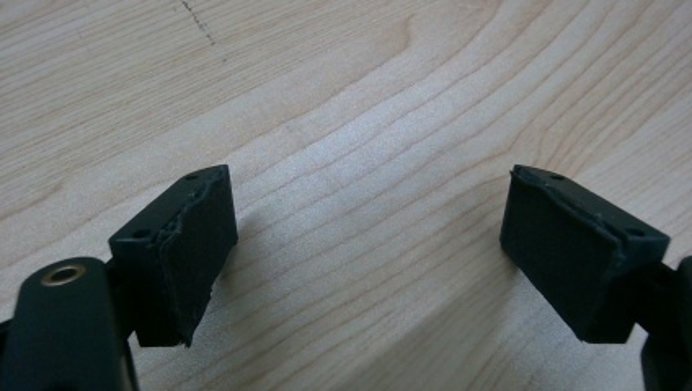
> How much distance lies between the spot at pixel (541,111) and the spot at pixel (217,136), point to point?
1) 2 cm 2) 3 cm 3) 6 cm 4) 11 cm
4)
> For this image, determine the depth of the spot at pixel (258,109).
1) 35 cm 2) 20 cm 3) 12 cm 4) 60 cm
3)
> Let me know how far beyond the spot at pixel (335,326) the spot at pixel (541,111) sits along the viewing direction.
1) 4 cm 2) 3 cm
2)
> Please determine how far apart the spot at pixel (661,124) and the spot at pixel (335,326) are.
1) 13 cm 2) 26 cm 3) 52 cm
1)
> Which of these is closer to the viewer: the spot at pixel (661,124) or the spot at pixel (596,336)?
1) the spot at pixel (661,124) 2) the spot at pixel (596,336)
2)
